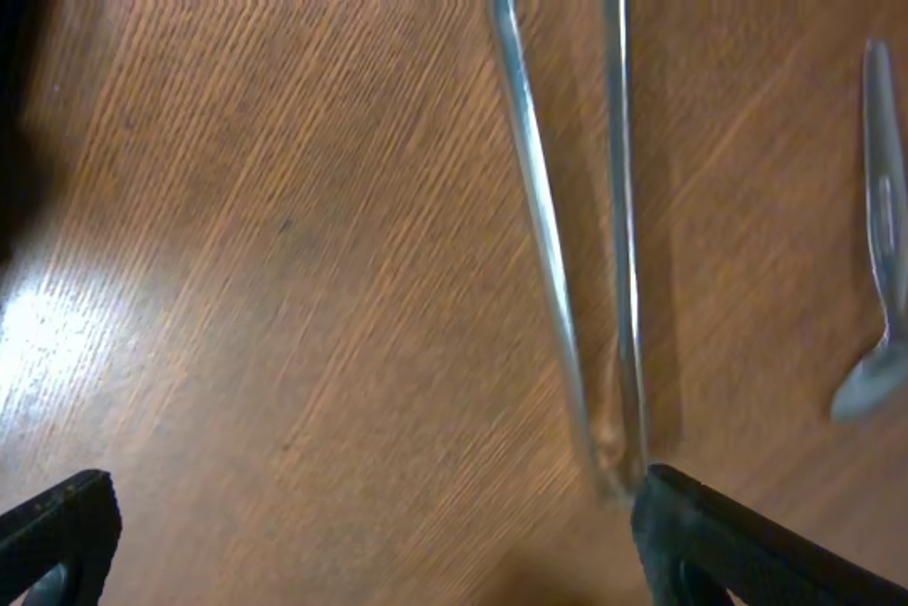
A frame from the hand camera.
### 200 millimeters forward along the gripper axis — would that still leave it short of the shiny metal spoon @ (885, 371)? Yes or no?
no

### Test item: indicate whether the shiny metal spoon @ (885, 371) is located left or right of the gripper.
right

